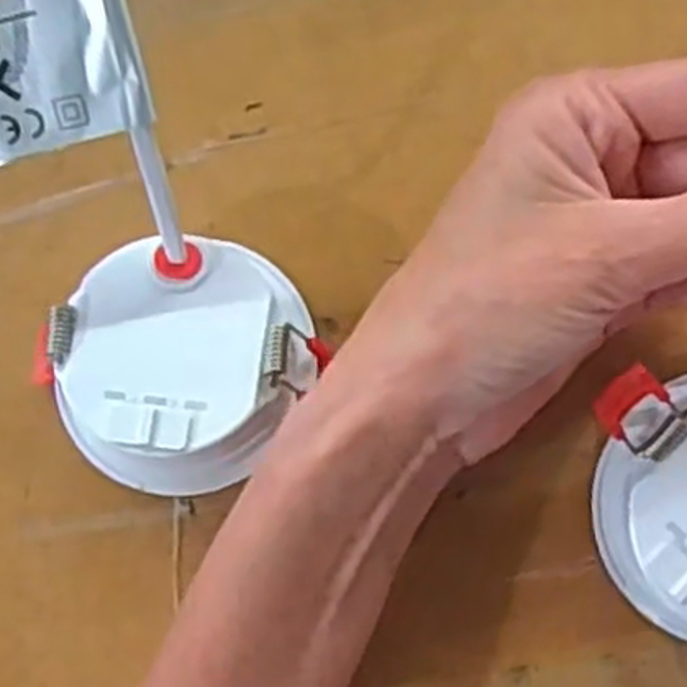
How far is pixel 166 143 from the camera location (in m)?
0.32

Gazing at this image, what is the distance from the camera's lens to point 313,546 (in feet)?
0.83

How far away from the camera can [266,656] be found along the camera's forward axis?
25.6 centimetres

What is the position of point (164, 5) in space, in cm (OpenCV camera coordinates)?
(-5.2, -9.7, 31.7)

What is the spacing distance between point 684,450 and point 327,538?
0.09 m

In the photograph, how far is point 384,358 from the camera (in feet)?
0.80

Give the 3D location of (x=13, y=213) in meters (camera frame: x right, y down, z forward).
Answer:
(-0.096, -0.038, 0.319)

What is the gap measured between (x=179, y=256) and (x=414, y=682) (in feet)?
0.44

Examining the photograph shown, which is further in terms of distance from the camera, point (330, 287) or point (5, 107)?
point (330, 287)

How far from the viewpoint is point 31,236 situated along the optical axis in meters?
0.32

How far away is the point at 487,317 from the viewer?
0.788ft

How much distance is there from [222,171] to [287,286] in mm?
41

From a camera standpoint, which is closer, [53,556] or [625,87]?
[625,87]

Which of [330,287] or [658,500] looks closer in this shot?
[658,500]

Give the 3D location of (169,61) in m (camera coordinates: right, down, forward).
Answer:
(-0.050, -0.081, 0.317)

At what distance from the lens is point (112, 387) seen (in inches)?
11.12

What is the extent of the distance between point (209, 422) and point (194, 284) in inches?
1.44

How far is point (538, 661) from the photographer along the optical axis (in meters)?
0.30

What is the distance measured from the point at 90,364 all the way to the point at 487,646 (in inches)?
5.20

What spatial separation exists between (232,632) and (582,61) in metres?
0.18

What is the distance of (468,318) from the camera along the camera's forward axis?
0.24m
